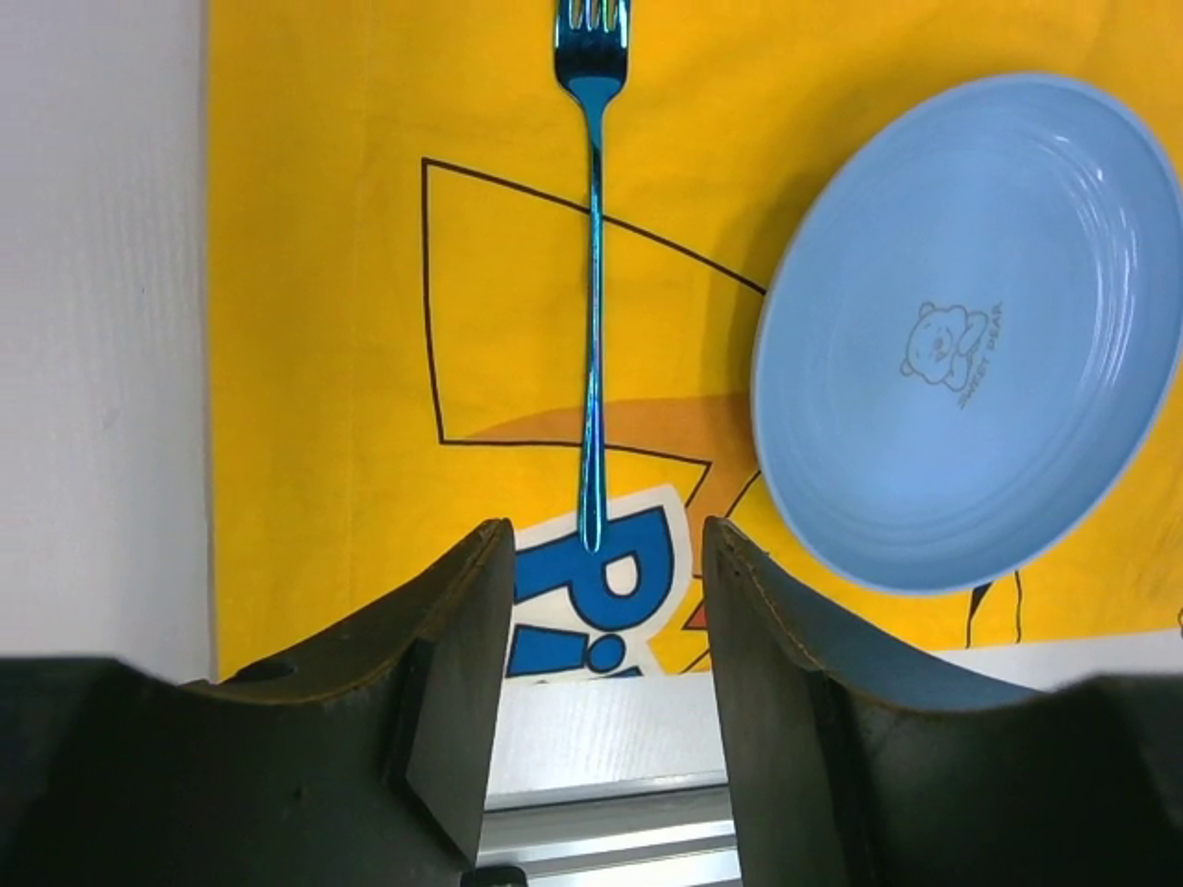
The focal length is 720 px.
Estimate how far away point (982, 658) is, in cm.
36.5
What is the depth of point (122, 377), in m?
0.216
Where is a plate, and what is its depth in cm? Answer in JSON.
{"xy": [967, 342], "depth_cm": 29.5}
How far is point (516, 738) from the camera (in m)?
0.300
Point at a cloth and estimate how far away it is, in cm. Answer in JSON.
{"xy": [400, 156], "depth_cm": 21.7}
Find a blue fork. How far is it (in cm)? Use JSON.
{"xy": [594, 37], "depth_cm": 22.1}
